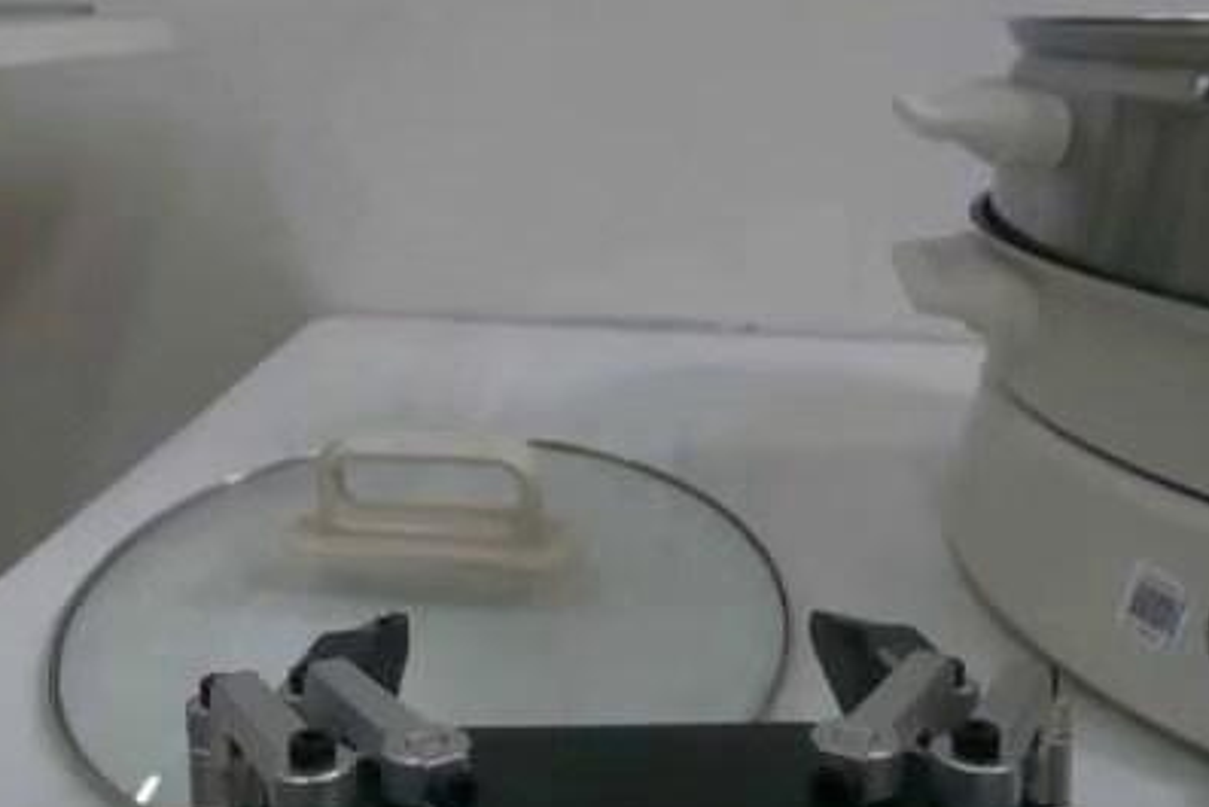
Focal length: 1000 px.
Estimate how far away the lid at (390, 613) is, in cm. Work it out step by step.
Real size ≈ 28.6 cm
Edge pixels: (50, 686), (753, 536)
Apparent size = √((753 − 50)² + (686 − 536)²) = 719 px
Depth = focal length × real size ÷ apparent size = 1000 × 28.6 ÷ 719 = 39.8 cm
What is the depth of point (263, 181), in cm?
72.9
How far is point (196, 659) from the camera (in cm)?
36.4
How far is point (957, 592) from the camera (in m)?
0.413
